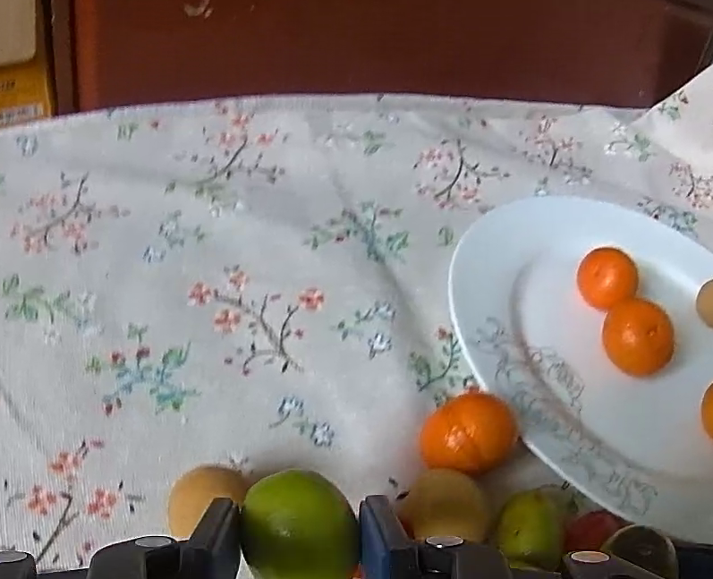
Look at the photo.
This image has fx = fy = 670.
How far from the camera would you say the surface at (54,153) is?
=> 0.319 metres
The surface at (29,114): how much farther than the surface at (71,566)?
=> 0.284 metres
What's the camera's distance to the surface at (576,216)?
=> 0.352 metres
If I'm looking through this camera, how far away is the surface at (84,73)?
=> 0.327 metres
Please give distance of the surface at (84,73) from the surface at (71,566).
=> 0.258 metres
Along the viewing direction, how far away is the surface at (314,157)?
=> 0.353 metres
